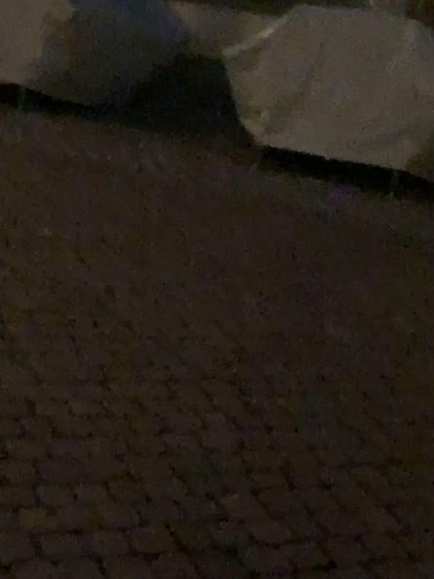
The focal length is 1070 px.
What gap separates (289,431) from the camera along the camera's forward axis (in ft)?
9.71

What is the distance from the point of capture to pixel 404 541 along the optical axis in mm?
2520

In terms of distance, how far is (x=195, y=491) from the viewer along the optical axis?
255 cm

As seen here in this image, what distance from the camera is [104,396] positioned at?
2971 mm

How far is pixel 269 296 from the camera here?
412 centimetres

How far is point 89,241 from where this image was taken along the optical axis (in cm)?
433

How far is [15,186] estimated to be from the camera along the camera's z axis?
4.76 metres

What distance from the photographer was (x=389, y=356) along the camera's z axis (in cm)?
372
